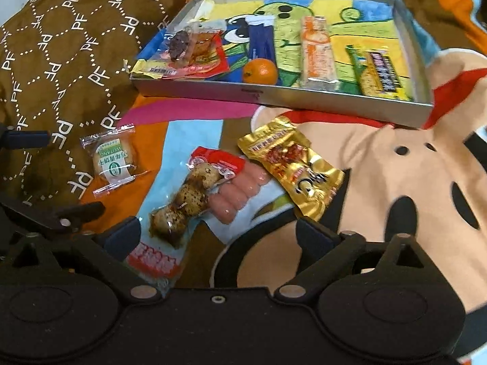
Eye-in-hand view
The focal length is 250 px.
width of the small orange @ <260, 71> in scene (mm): 35
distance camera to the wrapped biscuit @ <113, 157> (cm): 25.0
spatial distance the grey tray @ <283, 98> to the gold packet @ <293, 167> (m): 0.070
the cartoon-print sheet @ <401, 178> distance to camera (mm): 171
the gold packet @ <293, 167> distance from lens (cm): 21.8
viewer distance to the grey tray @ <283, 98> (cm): 23.9
